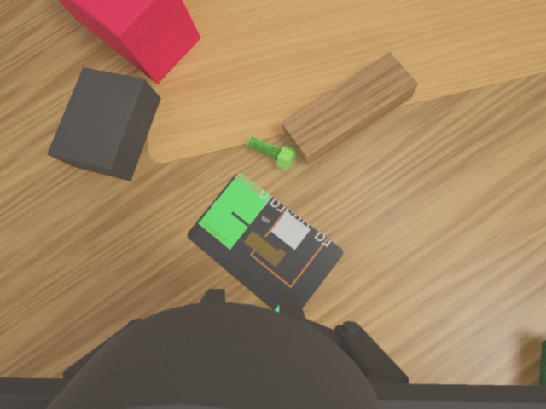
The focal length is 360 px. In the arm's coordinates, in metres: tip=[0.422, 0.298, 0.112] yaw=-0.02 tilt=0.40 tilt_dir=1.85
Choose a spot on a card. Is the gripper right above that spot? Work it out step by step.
Card: pixel (264, 243)
Going straight down, the gripper lands at: (278, 296)
Offset right in the image ≈ -0.010 m
Offset up in the image ≈ 0.032 m
Image right, in the arm's axes = (cos(yaw), sin(yaw)) = (cos(-0.02), sin(-0.02)) = (1.000, -0.020)
Image up, in the arm's axes = (-sin(yaw), cos(yaw)) = (0.020, 1.000)
Move = offset right · image right + offset up · image up = -0.010 · (1.000, -0.020) + 0.032 · (0.020, 1.000) = (-0.009, 0.032) m
Target = tip + move = (0.422, 0.298) + (-0.009, 0.032) = (0.413, 0.330) m
Length of the move = √((-0.009)² + 0.032²) = 0.033 m
Lined up (within 0.02 m)? 0.033 ≥ 0.02, so no
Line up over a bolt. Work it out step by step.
Bolt: pixel (273, 152)
Going straight down, the gripper lands at: (278, 296)
Offset right in the image ≈ -0.004 m
Offset up in the image ≈ 0.088 m
Image right, in the arm's axes = (cos(yaw), sin(yaw)) = (cos(-0.02), sin(-0.02)) = (1.000, -0.020)
Image up, in the arm's axes = (-sin(yaw), cos(yaw)) = (0.020, 1.000)
Move = offset right · image right + offset up · image up = -0.004 · (1.000, -0.020) + 0.088 · (0.020, 1.000) = (-0.002, 0.088) m
Target = tip + move = (0.422, 0.298) + (-0.002, 0.088) = (0.420, 0.386) m
Length of the move = √((-0.002)² + 0.088²) = 0.088 m
Lined up before moving (within 0.02 m)? 0.088 ≥ 0.02, so no
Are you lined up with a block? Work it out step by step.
Block: pixel (349, 108)
Going straight down, the gripper lands at: (278, 296)
Offset right in the image ≈ 0.044 m
Offset up in the image ≈ 0.111 m
Image right, in the arm's axes = (cos(yaw), sin(yaw)) = (cos(-0.02), sin(-0.02)) = (1.000, -0.020)
Image up, in the arm's axes = (-sin(yaw), cos(yaw)) = (0.020, 1.000)
Move = offset right · image right + offset up · image up = 0.044 · (1.000, -0.020) + 0.111 · (0.020, 1.000) = (0.046, 0.110) m
Target = tip + move = (0.422, 0.298) + (0.046, 0.110) = (0.468, 0.408) m
Length of the move = √(0.046² + 0.110²) = 0.119 m
Lined up (within 0.02 m)? 0.119 ≥ 0.02, so no
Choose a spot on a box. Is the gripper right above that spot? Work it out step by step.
Box: pixel (106, 123)
Going straight down, the gripper lands at: (278, 296)
Offset right in the image ≈ -0.108 m
Offset up in the image ≈ 0.105 m
Image right, in the arm's axes = (cos(yaw), sin(yaw)) = (cos(-0.02), sin(-0.02)) = (1.000, -0.020)
Image up, in the arm's axes = (-sin(yaw), cos(yaw)) = (0.020, 1.000)
Move = offset right · image right + offset up · image up = -0.108 · (1.000, -0.020) + 0.105 · (0.020, 1.000) = (-0.106, 0.107) m
Target = tip + move = (0.422, 0.298) + (-0.106, 0.107) = (0.316, 0.405) m
Length of the move = √((-0.106)² + 0.107²) = 0.151 m
Lined up (within 0.02 m)? 0.151 ≥ 0.02, so no
